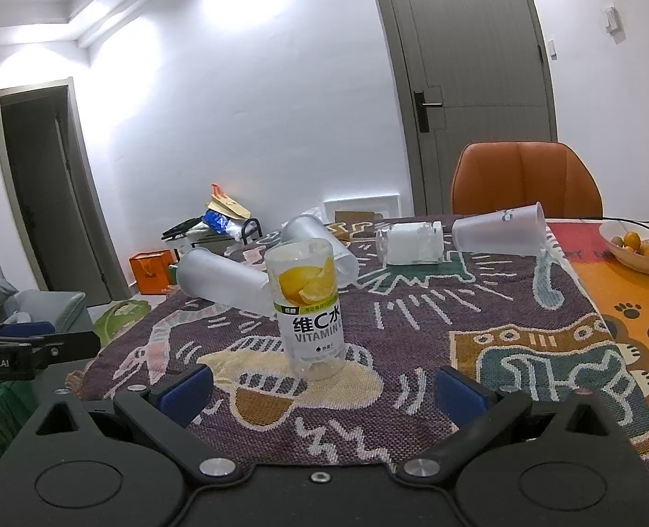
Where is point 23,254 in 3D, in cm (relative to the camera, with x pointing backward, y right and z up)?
(-171.4, -205.4, 10.5)

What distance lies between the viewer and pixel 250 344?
40.2 centimetres

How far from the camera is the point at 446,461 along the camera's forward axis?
0.182 feet

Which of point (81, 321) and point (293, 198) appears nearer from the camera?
point (81, 321)

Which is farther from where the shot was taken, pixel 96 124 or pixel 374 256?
pixel 96 124

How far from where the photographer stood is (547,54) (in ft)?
4.29

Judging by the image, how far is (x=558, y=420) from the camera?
63 millimetres

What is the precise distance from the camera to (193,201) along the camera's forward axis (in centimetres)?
231.0

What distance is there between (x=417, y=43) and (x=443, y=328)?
1748mm

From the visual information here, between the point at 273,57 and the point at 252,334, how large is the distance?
1.89m

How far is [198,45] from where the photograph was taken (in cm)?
183.8

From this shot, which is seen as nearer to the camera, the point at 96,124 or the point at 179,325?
the point at 179,325

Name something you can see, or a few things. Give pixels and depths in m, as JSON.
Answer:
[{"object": "bottle", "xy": [311, 307], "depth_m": 0.292}]

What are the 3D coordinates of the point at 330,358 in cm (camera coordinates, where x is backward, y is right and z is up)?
(-31.6, 0.6, -8.8)

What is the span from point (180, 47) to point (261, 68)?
666mm

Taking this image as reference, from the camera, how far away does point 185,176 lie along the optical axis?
2248 mm

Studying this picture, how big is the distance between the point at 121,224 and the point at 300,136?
5.711 feet

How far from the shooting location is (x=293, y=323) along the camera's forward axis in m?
0.30
